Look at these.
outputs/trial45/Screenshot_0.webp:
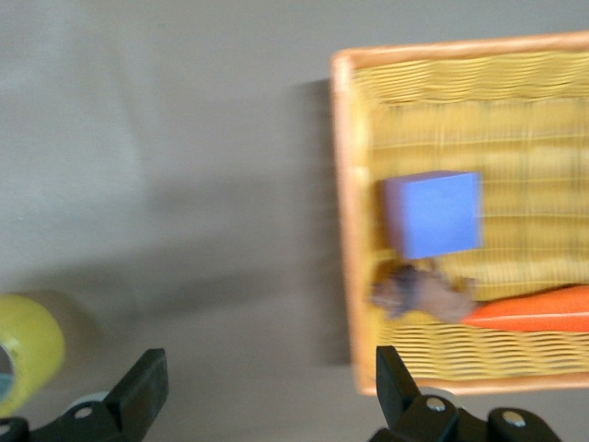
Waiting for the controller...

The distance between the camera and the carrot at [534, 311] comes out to 333 millimeters.
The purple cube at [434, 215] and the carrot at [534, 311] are 155 millimeters apart.
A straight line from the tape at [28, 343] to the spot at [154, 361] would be 287 millimeters long.
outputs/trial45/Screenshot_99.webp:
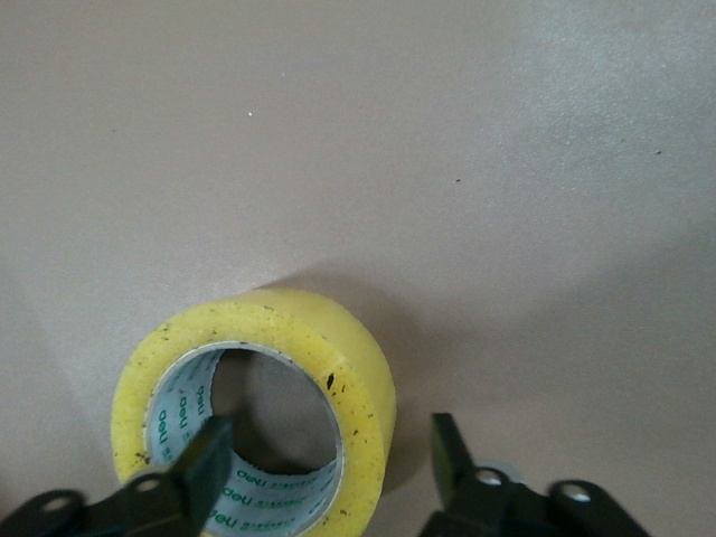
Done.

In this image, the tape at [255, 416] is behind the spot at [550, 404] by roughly 29 millimeters.
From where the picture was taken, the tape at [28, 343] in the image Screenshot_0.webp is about 333 millimeters away.
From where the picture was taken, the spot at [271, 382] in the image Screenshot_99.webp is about 213 millimeters away.
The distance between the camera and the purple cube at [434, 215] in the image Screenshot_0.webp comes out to 281 millimeters.
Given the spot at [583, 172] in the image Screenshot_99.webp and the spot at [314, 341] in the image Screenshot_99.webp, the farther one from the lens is the spot at [583, 172] in the image Screenshot_99.webp.
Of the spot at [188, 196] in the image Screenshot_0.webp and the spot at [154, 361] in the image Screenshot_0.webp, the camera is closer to the spot at [154, 361] in the image Screenshot_0.webp.
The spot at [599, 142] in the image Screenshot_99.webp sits 178 millimeters from the camera.
